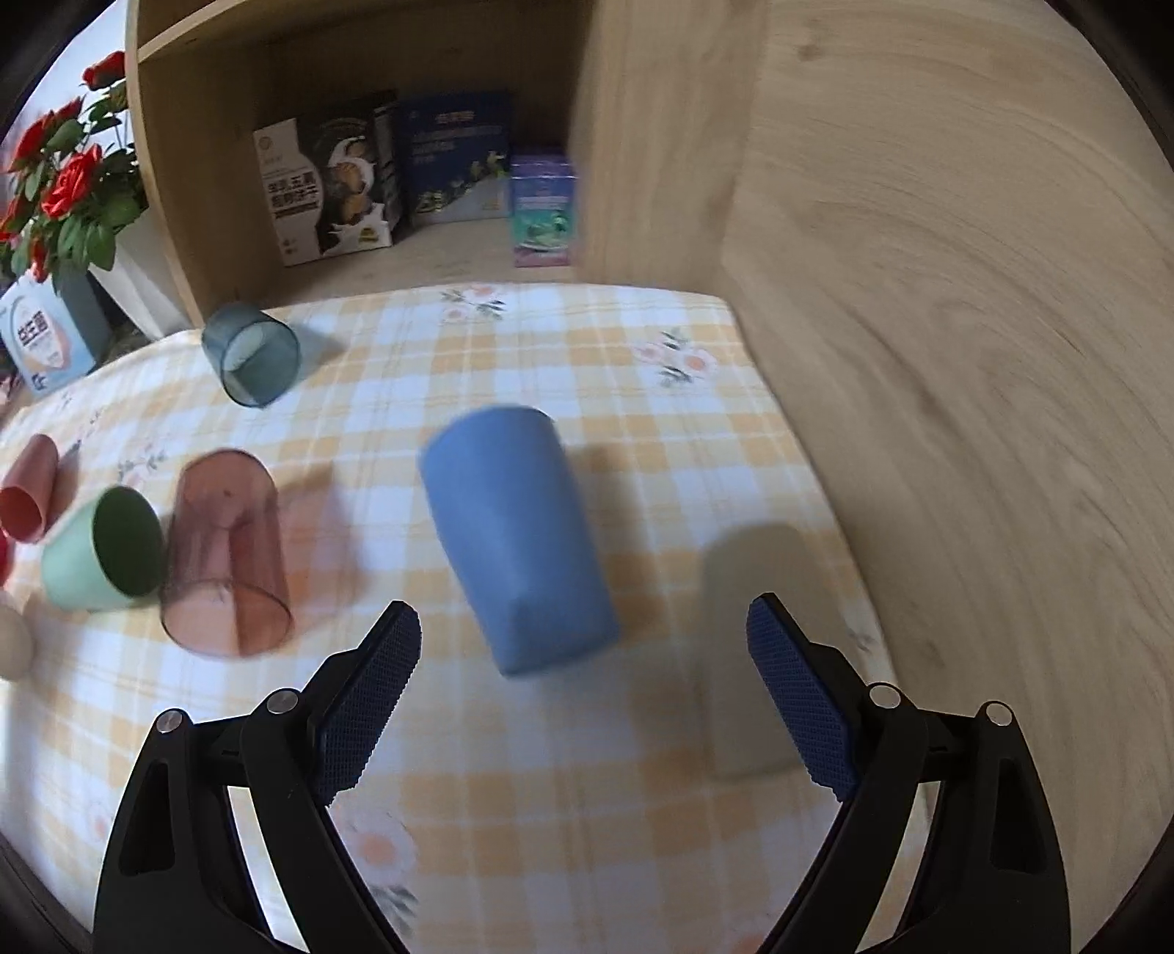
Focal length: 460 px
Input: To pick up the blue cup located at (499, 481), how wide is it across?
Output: 2.5 inches
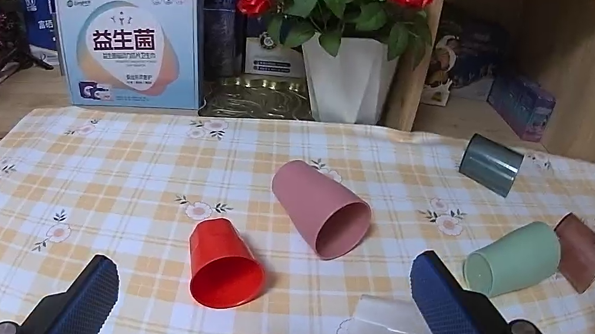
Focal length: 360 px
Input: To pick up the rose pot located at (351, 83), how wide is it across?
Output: 5.5 inches
